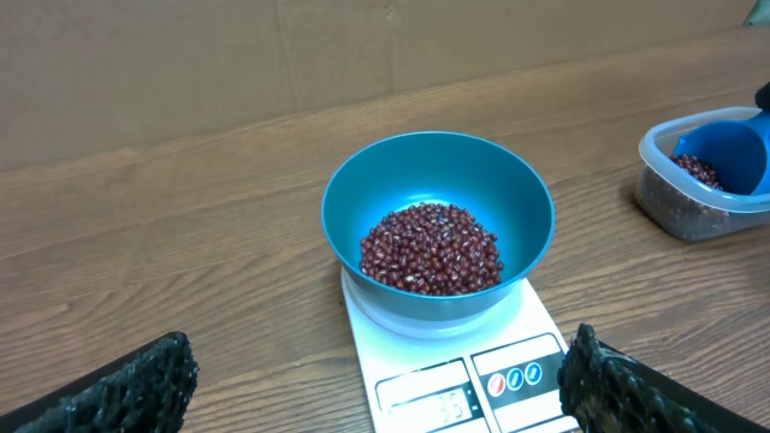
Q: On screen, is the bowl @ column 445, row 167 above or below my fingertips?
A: above
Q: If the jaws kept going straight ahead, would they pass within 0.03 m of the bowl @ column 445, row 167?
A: no
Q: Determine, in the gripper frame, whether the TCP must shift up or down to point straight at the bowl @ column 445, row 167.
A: down
